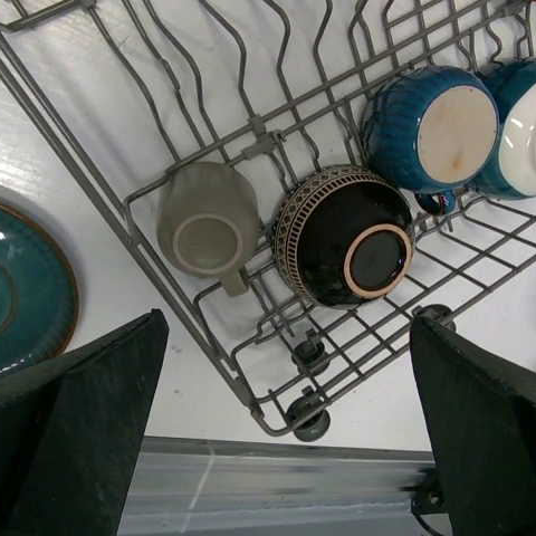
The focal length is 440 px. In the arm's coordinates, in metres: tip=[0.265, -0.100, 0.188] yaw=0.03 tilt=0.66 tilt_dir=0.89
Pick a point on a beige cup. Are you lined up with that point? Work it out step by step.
Beige cup: pixel (208, 228)
Where the gripper would land if lowered straight down: (201, 228)
Error right in the picture ≈ 0.004 m
Error up in the picture ≈ -0.001 m
Picture right, in the arm's axes = (cos(yaw), sin(yaw)) = (cos(0.03), sin(0.03)) = (1.000, 0.030)
Picture up, in the arm's axes = (-sin(yaw), cos(yaw)) = (-0.030, 1.000)
Move = error right * picture right + error up * picture up = 0.004 * (1.000, 0.030) + (-0.001) * (-0.030, 1.000) = (0.004, -0.001) m
New position = tip + move = (0.265, -0.100) + (0.004, -0.001) = (0.269, -0.101) m
Length of the move = sqrt(0.004^2 + (-0.001)^2) = 0.004 m
Lined up (within 0.02 m)? 0.004 < 0.02, so yes
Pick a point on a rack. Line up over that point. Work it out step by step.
Rack: pixel (295, 123)
Where the gripper would land if lowered straight down: (201, 228)
Error right in the picture ≈ 0.084 m
Error up in the picture ≈ 0.051 m
Picture right, in the arm's axes = (cos(yaw), sin(yaw)) = (cos(0.03), sin(0.03)) = (1.000, 0.030)
Picture up, in the arm's axes = (-sin(yaw), cos(yaw)) = (-0.030, 1.000)
Move = error right * picture right + error up * picture up = 0.084 * (1.000, 0.030) + 0.051 * (-0.030, 1.000) = (0.082, 0.054) m
New position = tip + move = (0.265, -0.100) + (0.082, 0.054) = (0.347, -0.046) m
Length of the move = sqrt(0.082^2 + 0.054^2) = 0.098 m
Lined up to begin with (within 0.02 m)? 0.098 >= 0.02, so no
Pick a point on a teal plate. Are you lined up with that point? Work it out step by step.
Teal plate: pixel (11, 278)
Where the gripper would land if lowered straight down: (201, 228)
Error right in the picture ≈ -0.106 m
Error up in the picture ≈ -0.035 m
Picture right, in the arm's axes = (cos(yaw), sin(yaw)) = (cos(0.03), sin(0.03)) = (1.000, 0.030)
Picture up, in the arm's axes = (-sin(yaw), cos(yaw)) = (-0.030, 1.000)
Move = error right * picture right + error up * picture up = -0.106 * (1.000, 0.030) + (-0.035) * (-0.030, 1.000) = (-0.105, -0.038) m
New position = tip + move = (0.265, -0.100) + (-0.105, -0.038) = (0.160, -0.138) m
Length of the move = sqrt((-0.105)^2 + (-0.038)^2) = 0.112 m
Lined up (within 0.02 m)? 0.112 >= 0.02, so no
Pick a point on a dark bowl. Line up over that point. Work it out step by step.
Dark bowl: pixel (342, 245)
Where the gripper would land if lowered straight down: (201, 228)
Error right in the picture ≈ 0.089 m
Error up in the picture ≈ -0.022 m
Picture right, in the arm's axes = (cos(yaw), sin(yaw)) = (cos(0.03), sin(0.03)) = (1.000, 0.030)
Picture up, in the arm's axes = (-sin(yaw), cos(yaw)) = (-0.030, 1.000)
Move = error right * picture right + error up * picture up = 0.089 * (1.000, 0.030) + (-0.022) * (-0.030, 1.000) = (0.090, -0.019) m
New position = tip + move = (0.265, -0.100) + (0.090, -0.019) = (0.355, -0.119) m
Length of the move = sqrt(0.090^2 + (-0.019)^2) = 0.092 m
Lined up to begin with (within 0.02 m)? 0.092 >= 0.02, so no
